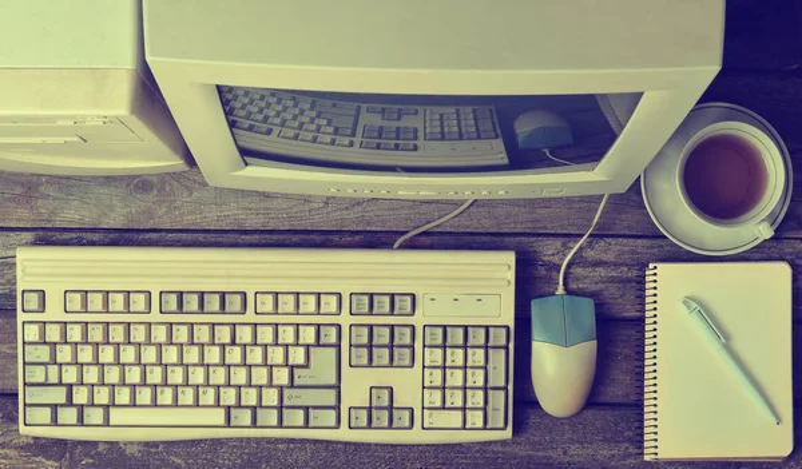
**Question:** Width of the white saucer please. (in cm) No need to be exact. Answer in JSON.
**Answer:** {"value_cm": 14}

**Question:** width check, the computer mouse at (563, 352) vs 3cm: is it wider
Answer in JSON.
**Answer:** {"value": true}

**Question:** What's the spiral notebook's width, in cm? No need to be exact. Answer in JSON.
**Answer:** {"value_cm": 14}

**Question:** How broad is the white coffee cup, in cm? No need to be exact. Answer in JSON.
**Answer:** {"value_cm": 10}

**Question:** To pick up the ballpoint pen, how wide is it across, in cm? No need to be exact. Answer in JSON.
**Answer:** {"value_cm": 1}

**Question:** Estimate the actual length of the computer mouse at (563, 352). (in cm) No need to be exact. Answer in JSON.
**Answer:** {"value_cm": 11}

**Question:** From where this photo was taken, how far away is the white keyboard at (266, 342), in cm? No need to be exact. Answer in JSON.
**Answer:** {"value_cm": 106}

